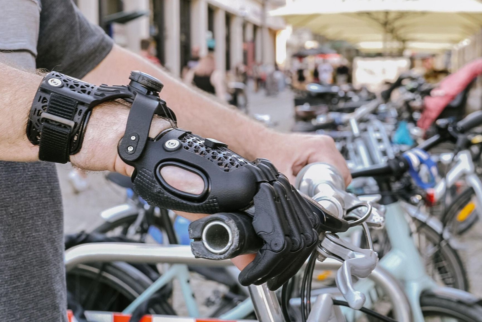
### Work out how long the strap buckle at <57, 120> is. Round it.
0.03 metres

